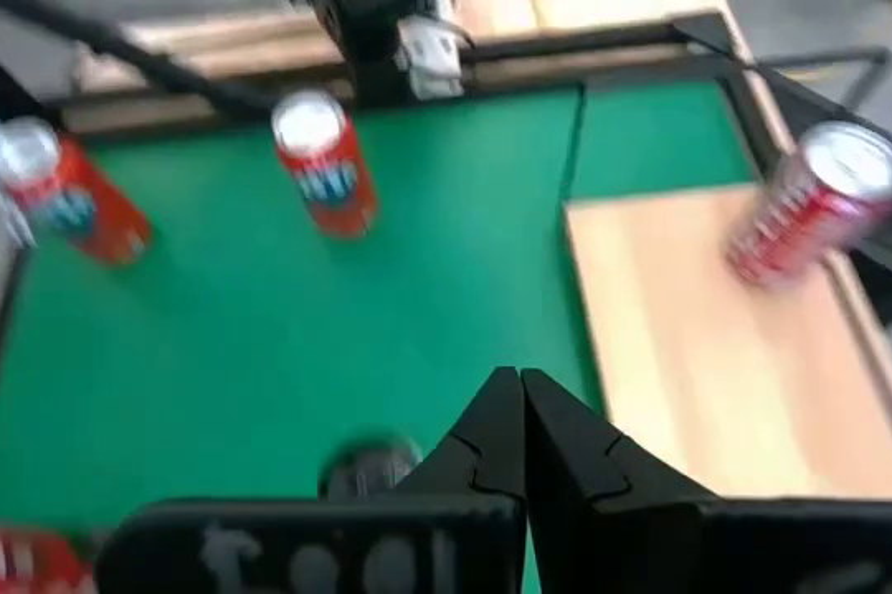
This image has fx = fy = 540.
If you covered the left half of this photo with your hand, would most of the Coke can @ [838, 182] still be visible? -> yes
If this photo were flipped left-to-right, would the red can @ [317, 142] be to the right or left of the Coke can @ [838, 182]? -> right
